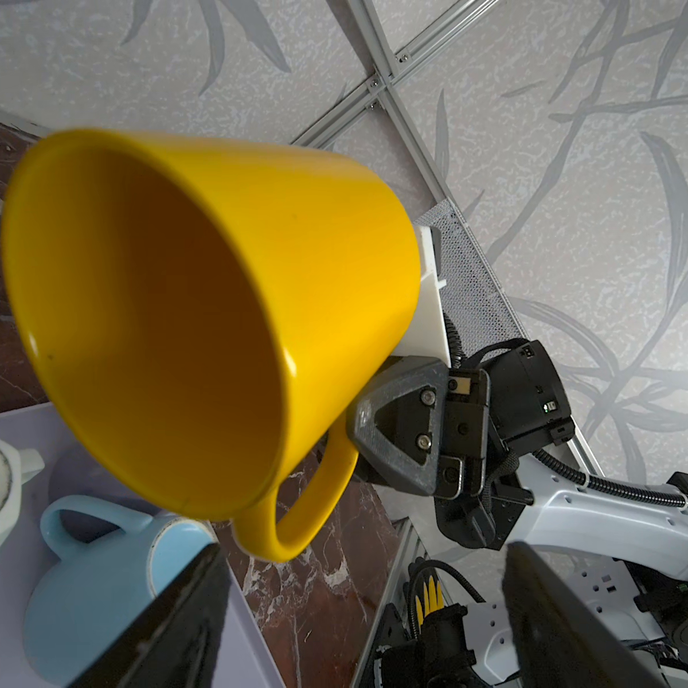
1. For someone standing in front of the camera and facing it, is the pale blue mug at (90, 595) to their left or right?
right
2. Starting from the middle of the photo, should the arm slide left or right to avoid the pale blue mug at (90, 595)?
right
